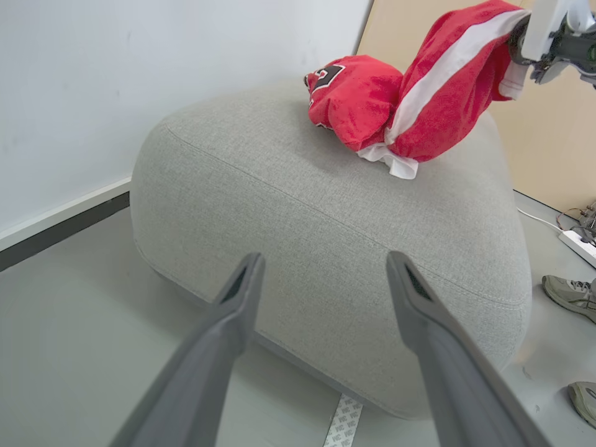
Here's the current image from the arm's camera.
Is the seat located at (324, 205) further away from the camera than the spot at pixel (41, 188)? no
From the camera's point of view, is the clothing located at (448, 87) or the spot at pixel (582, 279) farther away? the spot at pixel (582, 279)
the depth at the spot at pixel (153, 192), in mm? 408 mm
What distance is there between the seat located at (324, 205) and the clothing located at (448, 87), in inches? 7.1 in
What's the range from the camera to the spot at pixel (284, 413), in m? 0.464 m
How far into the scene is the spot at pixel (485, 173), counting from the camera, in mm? 465 mm
